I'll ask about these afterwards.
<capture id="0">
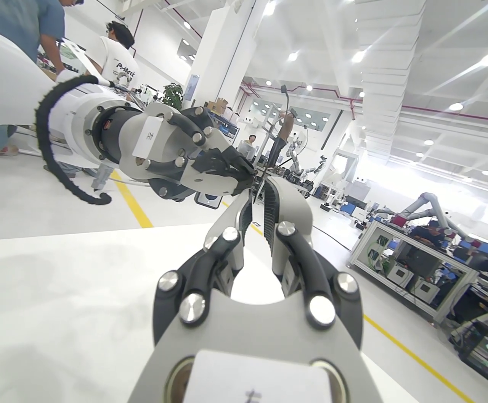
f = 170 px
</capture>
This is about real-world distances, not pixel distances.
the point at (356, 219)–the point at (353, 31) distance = 5.23 meters
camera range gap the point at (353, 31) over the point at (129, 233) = 3.11 meters
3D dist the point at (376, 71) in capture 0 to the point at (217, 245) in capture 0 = 5.21 meters
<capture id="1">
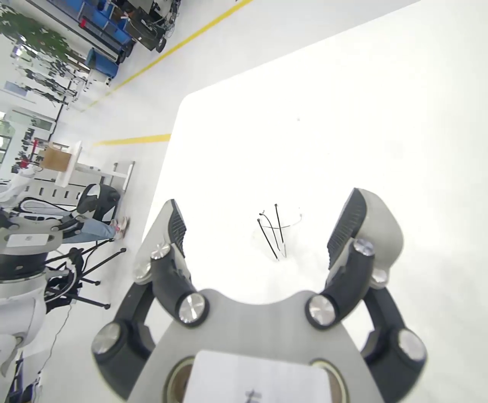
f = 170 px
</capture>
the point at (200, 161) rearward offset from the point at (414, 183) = 0.28 meters
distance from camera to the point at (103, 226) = 2.15 meters
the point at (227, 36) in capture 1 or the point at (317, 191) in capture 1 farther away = the point at (227, 36) in capture 1
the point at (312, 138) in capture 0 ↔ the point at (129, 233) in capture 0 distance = 6.95 meters
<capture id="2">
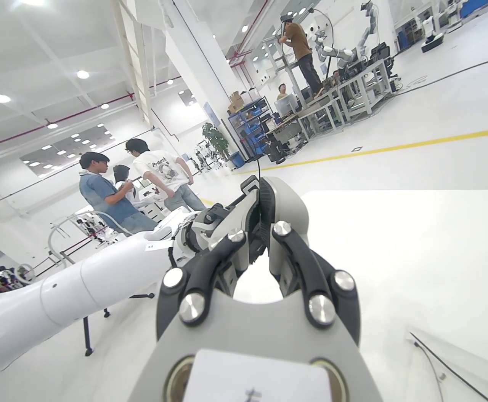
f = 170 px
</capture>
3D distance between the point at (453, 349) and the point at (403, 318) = 0.06 meters
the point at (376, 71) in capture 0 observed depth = 3.75 meters
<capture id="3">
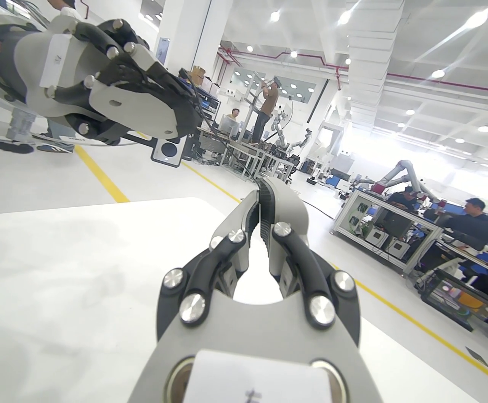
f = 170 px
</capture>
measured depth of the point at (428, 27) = 3.28 meters
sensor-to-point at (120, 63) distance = 0.09 meters
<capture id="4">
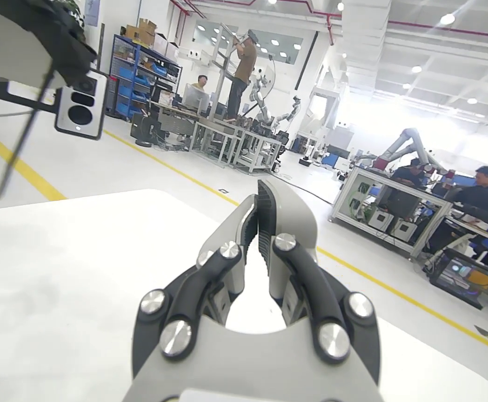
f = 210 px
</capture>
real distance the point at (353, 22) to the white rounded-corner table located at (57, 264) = 5.69 meters
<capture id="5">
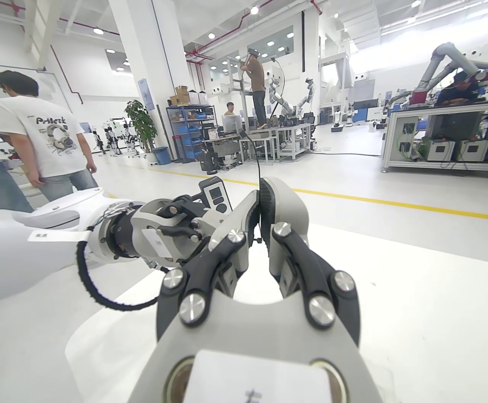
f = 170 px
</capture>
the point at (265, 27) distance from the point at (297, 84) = 2.22 meters
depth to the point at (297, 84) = 5.38 meters
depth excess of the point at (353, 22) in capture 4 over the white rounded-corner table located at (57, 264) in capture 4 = 3.51 meters
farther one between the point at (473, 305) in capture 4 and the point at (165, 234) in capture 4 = the point at (473, 305) in capture 4
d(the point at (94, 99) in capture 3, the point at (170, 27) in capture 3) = 5.55 meters
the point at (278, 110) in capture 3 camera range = 4.14 meters
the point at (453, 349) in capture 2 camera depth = 0.21 meters
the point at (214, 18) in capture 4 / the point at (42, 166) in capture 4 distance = 6.47 meters
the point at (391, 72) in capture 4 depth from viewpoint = 5.21 meters
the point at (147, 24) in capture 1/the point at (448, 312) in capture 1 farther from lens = the point at (147, 24) in capture 1
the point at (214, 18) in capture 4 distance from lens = 5.89 meters
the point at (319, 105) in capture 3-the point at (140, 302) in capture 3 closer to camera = the point at (140, 302) in capture 3
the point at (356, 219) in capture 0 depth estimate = 6.01 meters
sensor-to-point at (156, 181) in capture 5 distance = 3.66 meters
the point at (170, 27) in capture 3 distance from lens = 3.86 meters
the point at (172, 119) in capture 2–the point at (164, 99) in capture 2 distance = 0.73 meters
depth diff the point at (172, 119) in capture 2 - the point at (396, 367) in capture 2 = 6.13 meters
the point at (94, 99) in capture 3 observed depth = 0.09 meters
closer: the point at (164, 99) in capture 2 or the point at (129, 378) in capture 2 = the point at (129, 378) in capture 2
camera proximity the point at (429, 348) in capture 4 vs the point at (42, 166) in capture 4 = the point at (429, 348) in capture 4
